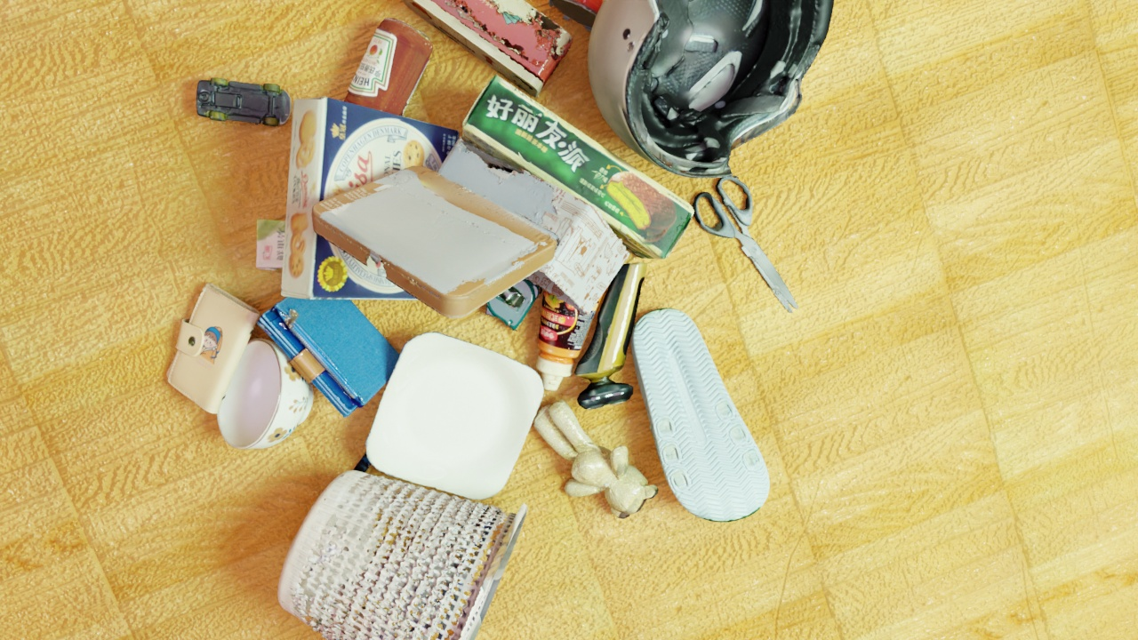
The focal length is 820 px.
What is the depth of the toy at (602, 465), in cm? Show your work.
Edges: (538, 410), (653, 496)
True size ~ 15.9 cm
Size in pixels = sqrt((653 - 538)**2 + (496 - 410)**2) = 144 px
Distance from the camera = focal length * true size / size in pixels = 820 * 15.9 / 144 = 90.5 cm
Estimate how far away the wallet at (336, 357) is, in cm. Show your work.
Edges: (284, 298), (373, 396)
True size ~ 13.7 cm
Size in pixels = sqrt((373 - 284)**2 + (396 - 298)**2) = 132 px
Distance from the camera = focal length * true size / size in pixels = 820 * 13.7 / 132 = 85.1 cm
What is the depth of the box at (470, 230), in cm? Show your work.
Edges: (338, 195), (591, 318)
True size ~ 25.6 cm
Size in pixels = sqrt((591 - 338)**2 + (318 - 195)**2) = 281 px
Distance from the camera = focal length * true size / size in pixels = 820 * 25.6 / 281 = 74.7 cm
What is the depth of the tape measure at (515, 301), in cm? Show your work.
Edges: (527, 279), (500, 319)
True size ~ 5.3 cm
Size in pixels = sqrt((527 - 500)**2 + (319 - 279)**2) = 48 px
Distance from the camera = focal length * true size / size in pixels = 820 * 5.3 / 48 = 90.5 cm
